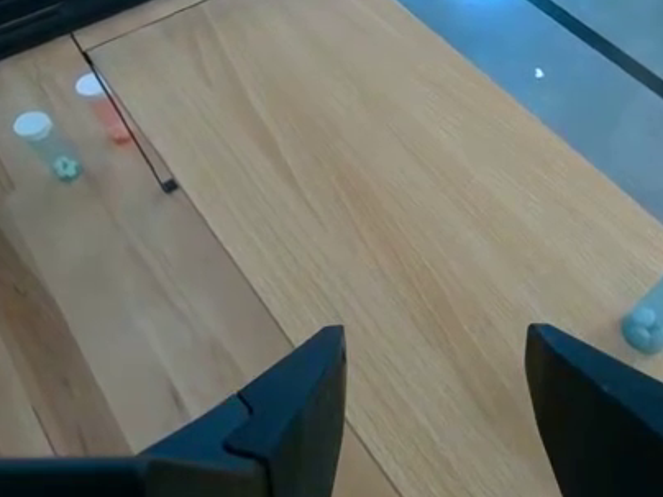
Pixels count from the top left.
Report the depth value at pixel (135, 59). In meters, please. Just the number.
0.359
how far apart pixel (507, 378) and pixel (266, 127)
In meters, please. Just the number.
0.197
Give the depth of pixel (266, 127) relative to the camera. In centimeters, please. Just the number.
32.2
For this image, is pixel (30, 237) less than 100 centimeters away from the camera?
Yes.
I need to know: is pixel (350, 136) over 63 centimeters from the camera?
No.
